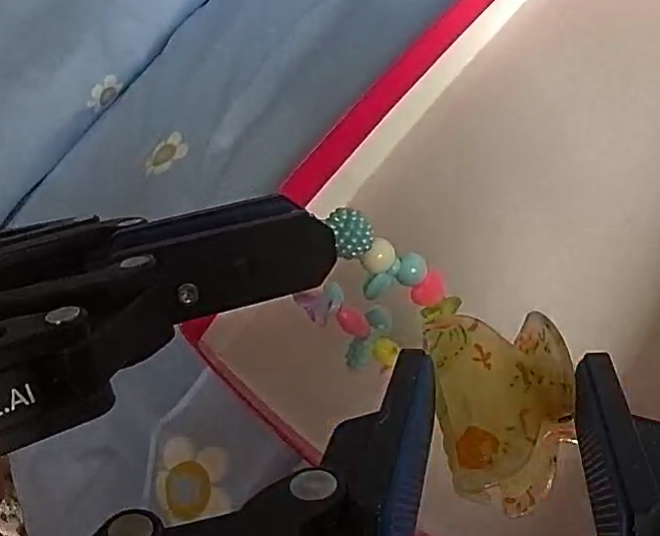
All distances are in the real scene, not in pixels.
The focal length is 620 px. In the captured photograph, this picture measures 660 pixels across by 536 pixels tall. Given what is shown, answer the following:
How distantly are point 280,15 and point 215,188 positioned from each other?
21.9cm

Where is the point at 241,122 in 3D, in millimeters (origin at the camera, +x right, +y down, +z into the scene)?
(-67, -103, 440)

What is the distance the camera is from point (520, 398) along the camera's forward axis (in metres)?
0.11

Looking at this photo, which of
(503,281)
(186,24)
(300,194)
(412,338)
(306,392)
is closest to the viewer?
(412,338)

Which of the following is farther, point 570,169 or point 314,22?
point 314,22

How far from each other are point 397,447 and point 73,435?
0.975ft

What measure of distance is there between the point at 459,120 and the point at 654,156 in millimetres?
98

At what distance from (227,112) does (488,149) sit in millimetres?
269

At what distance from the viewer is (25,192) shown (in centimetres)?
65.7

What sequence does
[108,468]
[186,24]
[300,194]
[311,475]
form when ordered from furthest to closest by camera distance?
[186,24] > [108,468] > [300,194] > [311,475]

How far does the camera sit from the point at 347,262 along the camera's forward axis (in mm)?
179

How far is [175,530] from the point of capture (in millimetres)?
83

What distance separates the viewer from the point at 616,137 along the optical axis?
0.22 metres

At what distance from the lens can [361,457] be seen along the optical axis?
91 millimetres

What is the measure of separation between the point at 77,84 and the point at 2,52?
0.12 meters

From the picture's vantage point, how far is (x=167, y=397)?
28.3 cm

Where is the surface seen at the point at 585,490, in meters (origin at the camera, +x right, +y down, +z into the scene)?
(0.067, 0.063, 0.152)

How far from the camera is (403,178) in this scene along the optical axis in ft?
0.89

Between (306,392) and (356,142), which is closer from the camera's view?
(306,392)

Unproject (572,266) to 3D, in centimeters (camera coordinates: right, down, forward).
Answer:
(8.1, 0.0, 19.5)

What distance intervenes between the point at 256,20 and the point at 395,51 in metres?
0.26

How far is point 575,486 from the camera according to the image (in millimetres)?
154

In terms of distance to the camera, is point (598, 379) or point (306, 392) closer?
point (598, 379)
